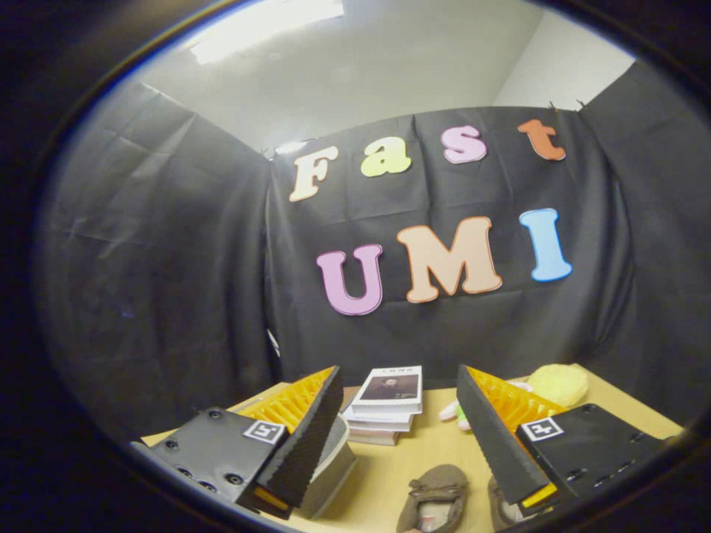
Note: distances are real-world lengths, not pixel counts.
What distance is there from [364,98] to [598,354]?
2448mm

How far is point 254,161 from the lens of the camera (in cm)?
120.2

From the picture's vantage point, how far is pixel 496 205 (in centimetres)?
80.3

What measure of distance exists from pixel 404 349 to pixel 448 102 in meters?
2.182

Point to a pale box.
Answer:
(332,463)

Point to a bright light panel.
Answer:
(260, 27)

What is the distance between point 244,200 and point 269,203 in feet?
0.508

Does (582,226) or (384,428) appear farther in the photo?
(582,226)

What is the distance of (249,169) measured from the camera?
116.3cm

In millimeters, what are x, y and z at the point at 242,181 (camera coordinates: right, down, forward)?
(-618, -504, 1115)

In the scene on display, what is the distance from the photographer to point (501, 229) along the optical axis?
31.08 inches

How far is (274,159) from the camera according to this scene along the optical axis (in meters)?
1.312

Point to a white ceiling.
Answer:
[401, 59]

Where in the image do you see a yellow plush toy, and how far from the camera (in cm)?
(556, 383), 35.6 cm

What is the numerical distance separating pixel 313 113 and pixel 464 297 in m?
1.980

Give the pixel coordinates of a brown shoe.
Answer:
[436,497]

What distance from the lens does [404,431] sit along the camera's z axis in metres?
0.408

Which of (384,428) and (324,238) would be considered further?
(324,238)

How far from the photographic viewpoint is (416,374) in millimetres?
617

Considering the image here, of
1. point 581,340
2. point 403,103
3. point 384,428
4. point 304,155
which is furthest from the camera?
point 403,103

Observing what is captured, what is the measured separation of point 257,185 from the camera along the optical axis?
1214 millimetres

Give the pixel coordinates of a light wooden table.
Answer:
(415,459)

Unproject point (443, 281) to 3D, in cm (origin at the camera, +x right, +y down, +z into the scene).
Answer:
(32.8, 6.5, 87.0)
